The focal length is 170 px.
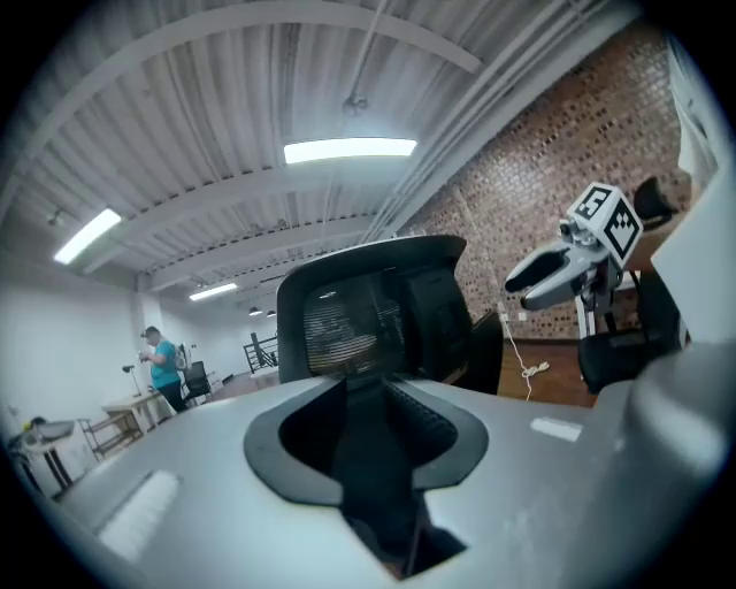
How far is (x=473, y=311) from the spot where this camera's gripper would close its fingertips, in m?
2.864

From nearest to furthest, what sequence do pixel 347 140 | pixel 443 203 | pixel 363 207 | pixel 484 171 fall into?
pixel 347 140
pixel 484 171
pixel 443 203
pixel 363 207

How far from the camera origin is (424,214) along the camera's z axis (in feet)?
9.364

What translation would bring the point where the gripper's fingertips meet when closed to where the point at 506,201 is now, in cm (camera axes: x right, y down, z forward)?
(155.4, -107.4, 142.5)

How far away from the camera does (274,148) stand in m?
1.484

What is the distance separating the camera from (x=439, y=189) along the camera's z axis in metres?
2.357

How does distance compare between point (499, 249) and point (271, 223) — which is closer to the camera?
point (499, 249)

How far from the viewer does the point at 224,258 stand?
109.56 inches

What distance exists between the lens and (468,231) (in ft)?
7.095

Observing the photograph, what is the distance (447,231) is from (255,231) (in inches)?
136.74

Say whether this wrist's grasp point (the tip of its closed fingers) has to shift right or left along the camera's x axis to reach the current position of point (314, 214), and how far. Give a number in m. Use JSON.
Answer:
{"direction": "left", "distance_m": 1.085}

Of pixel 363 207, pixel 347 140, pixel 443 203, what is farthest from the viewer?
pixel 363 207

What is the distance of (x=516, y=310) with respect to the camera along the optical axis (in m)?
1.780

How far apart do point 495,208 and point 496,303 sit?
1.226 m

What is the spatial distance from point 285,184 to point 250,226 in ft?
4.861

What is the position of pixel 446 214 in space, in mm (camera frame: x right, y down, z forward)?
(1198, -1190, 2417)

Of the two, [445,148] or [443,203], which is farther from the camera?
[443,203]

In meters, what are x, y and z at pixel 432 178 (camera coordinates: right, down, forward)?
(1.014, -1.792, 2.381)

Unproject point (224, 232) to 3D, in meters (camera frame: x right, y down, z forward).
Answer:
(-2.590, -1.055, 2.501)

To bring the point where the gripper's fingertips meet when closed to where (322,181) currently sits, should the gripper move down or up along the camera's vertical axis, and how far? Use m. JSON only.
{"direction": "up", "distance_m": 1.444}

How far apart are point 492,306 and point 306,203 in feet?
11.081

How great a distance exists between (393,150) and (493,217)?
1.412 meters

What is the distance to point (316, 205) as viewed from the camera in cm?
291.5

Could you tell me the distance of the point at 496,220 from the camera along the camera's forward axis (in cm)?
173.6

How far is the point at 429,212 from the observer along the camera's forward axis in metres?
2.725

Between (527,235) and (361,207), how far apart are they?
302.9 cm

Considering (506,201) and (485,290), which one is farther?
(485,290)
